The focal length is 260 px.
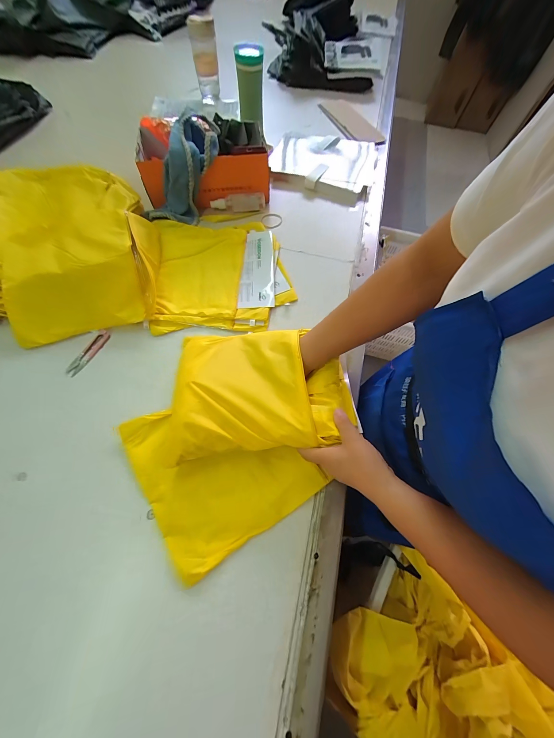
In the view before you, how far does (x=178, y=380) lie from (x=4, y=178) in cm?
67.1

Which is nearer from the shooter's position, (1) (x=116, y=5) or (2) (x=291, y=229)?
(2) (x=291, y=229)

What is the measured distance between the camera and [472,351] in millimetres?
179

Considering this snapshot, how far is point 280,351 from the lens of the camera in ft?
1.430

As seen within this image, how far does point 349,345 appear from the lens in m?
0.392

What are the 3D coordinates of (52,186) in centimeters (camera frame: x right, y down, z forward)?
(-51.7, -42.2, 59.3)

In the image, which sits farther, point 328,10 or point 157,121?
point 328,10

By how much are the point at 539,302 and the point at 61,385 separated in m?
0.650

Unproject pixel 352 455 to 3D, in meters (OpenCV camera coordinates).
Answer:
(0.093, 0.107, 0.316)

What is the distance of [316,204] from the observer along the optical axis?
0.725 meters

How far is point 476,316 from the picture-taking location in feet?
0.583

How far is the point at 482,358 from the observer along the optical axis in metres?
0.172

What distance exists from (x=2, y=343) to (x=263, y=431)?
0.543m

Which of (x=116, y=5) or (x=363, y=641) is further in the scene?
(x=116, y=5)

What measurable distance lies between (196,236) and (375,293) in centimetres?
49.2

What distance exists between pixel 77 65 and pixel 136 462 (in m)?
1.615

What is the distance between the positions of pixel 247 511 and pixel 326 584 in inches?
5.78

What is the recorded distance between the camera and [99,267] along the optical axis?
0.487 metres

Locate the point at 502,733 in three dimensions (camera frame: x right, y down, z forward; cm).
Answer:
(45.7, 73.9, 52.0)

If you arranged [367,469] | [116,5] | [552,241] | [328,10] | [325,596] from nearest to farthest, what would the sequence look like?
[552,241]
[367,469]
[325,596]
[116,5]
[328,10]

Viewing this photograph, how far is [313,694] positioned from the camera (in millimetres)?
319

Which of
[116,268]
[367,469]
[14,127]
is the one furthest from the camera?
[14,127]

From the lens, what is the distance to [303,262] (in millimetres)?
618
